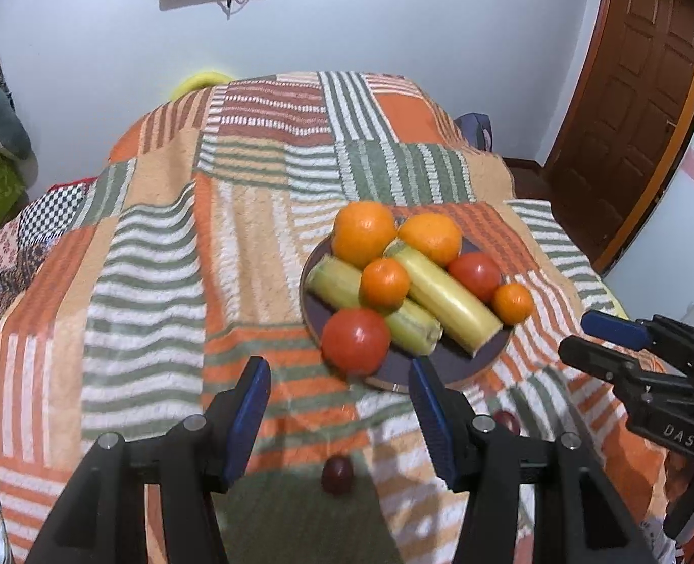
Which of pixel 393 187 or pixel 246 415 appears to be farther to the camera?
pixel 393 187

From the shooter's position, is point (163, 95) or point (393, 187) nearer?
point (393, 187)

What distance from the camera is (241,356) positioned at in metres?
0.215

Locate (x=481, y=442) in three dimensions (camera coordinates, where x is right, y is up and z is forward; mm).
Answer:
(35, -42, 68)

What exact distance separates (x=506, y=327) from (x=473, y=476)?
0.204m

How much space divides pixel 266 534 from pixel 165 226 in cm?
31.0

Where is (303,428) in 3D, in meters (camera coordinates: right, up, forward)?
(-0.029, -0.098, 0.191)

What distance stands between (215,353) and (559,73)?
2.278 m

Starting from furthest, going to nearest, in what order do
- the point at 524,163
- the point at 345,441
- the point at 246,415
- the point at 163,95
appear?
the point at 524,163 > the point at 163,95 > the point at 345,441 > the point at 246,415

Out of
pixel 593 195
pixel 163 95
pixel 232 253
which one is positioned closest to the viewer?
pixel 232 253

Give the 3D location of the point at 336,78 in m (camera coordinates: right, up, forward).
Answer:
(-0.020, 0.414, 0.536)

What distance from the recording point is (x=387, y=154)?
439mm

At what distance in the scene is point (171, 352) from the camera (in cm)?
21.4

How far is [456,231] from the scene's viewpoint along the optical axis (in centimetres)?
27.5

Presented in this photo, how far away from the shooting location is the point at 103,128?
2.808 ft

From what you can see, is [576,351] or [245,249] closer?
[576,351]

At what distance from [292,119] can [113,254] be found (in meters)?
0.337

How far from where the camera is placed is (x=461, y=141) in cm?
58.5

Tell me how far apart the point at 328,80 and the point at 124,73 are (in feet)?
3.005

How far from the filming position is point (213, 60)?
873mm

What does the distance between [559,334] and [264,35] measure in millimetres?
1266

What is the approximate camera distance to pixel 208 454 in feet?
0.217

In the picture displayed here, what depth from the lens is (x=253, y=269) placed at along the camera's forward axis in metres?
0.273
